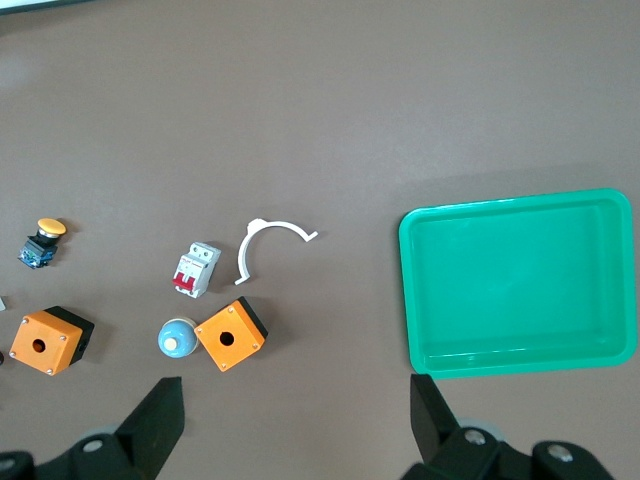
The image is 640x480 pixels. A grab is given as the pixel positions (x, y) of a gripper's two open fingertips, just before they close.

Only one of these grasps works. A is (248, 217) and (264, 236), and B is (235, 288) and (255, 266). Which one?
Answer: A

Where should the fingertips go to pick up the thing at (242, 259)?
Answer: [[249, 216], [263, 237]]

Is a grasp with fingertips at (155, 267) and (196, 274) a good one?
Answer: No

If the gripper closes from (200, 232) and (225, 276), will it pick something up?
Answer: No

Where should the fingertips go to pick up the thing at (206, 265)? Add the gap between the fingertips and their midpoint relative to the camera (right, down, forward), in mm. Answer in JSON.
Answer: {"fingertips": [[176, 259], [216, 281]], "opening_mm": 69, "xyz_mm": [-193, 44, 591]}

